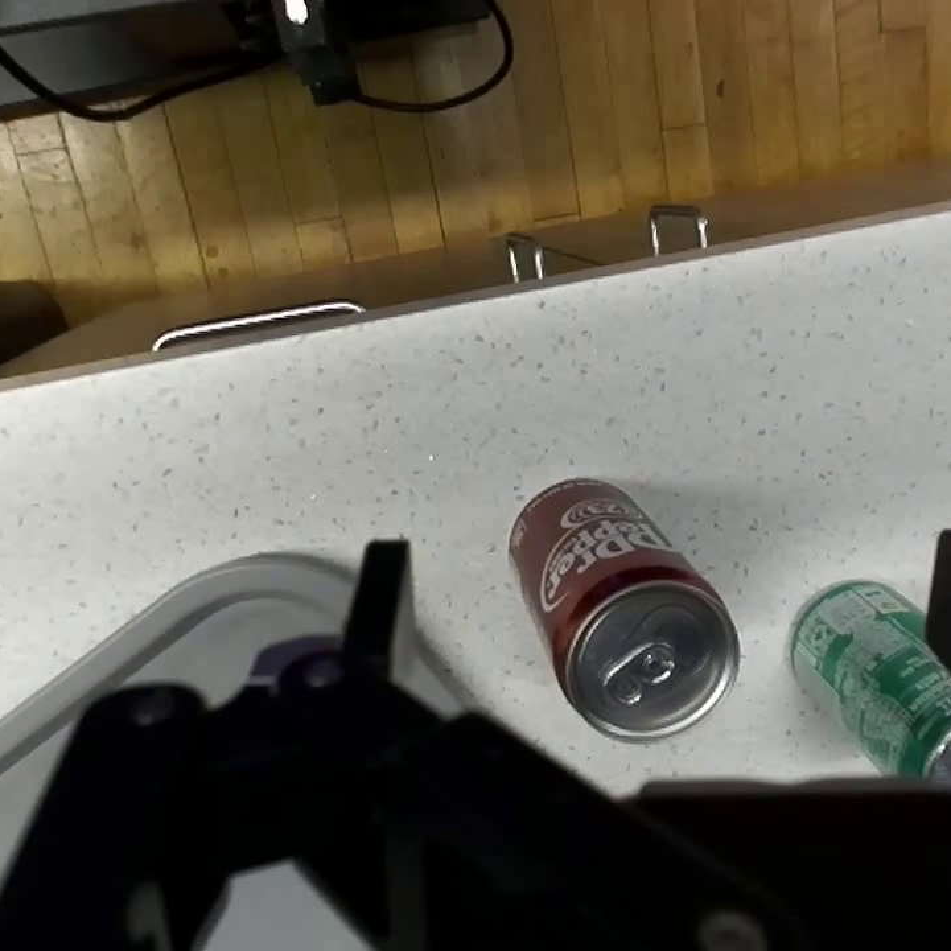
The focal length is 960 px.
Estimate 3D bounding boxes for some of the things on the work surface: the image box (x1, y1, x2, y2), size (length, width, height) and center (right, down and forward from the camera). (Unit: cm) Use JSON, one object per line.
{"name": "red soda can", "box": [509, 479, 740, 741], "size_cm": [5.9, 5.3, 10.2], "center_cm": [4.4, 3.9, 33.9]}

